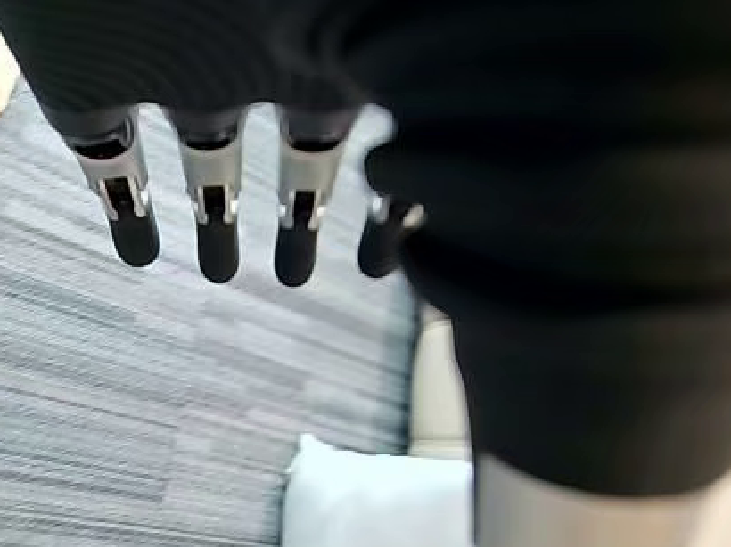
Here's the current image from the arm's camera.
(1) Farther one, the surface at (x=24, y=89) or the surface at (x=692, y=220)?
Solution: the surface at (x=24, y=89)
(2) Could you check which is nearer to the camera, the surface at (x=314, y=305) or the surface at (x=150, y=508)?
Solution: the surface at (x=150, y=508)
(3) Would you say the surface at (x=84, y=537) lies more than 1.4 metres from where the camera is?
Solution: no
(4) What's the range from the camera to the surface at (x=86, y=164) (meters)?
Solution: 0.137 metres
(5) How far does the surface at (x=692, y=220) sit from the surface at (x=314, y=305) (meters)?
Solution: 0.795 metres
(6) I need to know if the surface at (x=98, y=371) is closer than 0.9 metres to the camera.
Solution: yes
(7) Could you tell me how far apart the surface at (x=86, y=164) and the surface at (x=150, y=508) really are (meters)?
Solution: 0.593 metres
